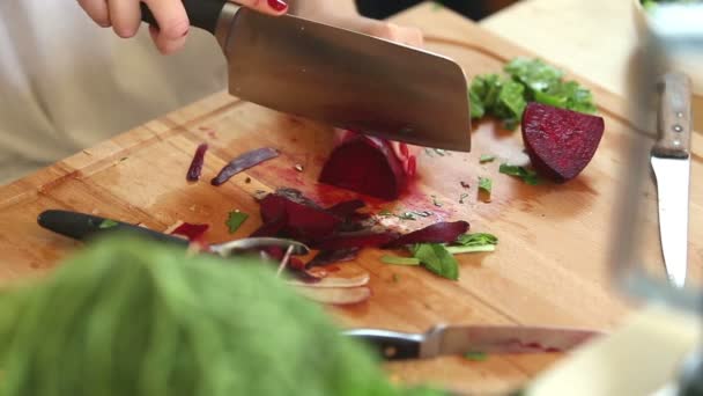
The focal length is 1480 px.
The knife with white handle at (674, 173) lies at roughly 1167 mm from the camera.
The picture puts the dark red beet piece at (365, 167) at a depth of 1181 mm.
The dark red beet piece at (365, 167) is roughly 44 mm across.
